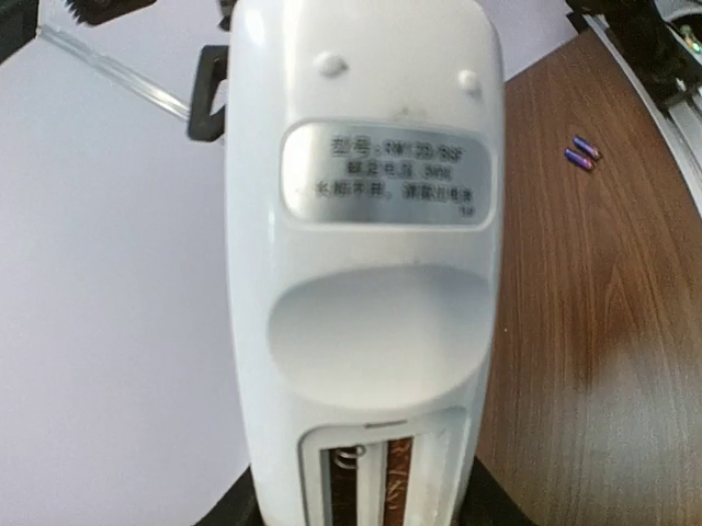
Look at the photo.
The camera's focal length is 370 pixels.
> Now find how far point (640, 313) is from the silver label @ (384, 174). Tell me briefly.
Close to 10.5 in.
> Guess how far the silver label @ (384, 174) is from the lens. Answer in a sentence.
The camera is 2.0 in from the silver label @ (384, 174).
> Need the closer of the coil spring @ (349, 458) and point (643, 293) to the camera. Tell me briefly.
Closer: the coil spring @ (349, 458)
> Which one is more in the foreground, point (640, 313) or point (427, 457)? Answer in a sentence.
Point (427, 457) sits closer.
